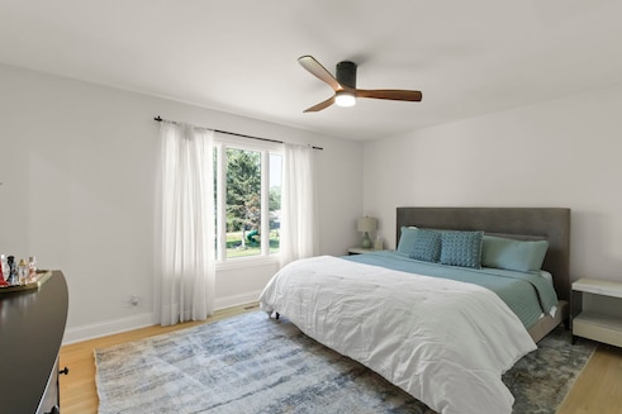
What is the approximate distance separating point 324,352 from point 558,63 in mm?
3072

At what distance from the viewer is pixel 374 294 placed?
7.98ft

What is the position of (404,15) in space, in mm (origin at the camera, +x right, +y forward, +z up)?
(585, 2028, 1183)

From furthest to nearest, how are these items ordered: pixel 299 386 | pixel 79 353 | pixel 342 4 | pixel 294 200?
pixel 294 200 > pixel 79 353 > pixel 299 386 > pixel 342 4

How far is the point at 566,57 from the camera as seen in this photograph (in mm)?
2503

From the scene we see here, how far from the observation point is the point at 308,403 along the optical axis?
212cm

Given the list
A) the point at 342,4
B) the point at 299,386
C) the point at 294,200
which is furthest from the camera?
the point at 294,200

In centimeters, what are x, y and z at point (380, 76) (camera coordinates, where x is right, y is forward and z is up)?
(63, 292, 116)

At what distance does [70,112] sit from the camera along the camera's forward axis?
3150mm

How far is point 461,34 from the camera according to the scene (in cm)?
223

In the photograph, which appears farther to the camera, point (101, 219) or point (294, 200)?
point (294, 200)

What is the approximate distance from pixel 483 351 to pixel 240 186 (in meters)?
3.32

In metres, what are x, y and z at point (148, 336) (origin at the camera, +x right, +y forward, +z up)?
(-1.57, 3.25, -1.26)

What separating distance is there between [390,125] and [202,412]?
12.9 ft

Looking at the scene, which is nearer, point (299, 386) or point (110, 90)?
point (299, 386)

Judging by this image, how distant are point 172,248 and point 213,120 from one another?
1.56 metres

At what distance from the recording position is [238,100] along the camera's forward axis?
3664mm

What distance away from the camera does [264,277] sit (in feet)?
14.8

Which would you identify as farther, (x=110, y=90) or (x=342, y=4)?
(x=110, y=90)

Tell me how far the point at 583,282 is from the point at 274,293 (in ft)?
9.63

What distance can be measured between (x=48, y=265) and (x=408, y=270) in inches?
130

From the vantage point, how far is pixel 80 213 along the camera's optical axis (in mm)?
3193

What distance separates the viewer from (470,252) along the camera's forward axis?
3371 mm
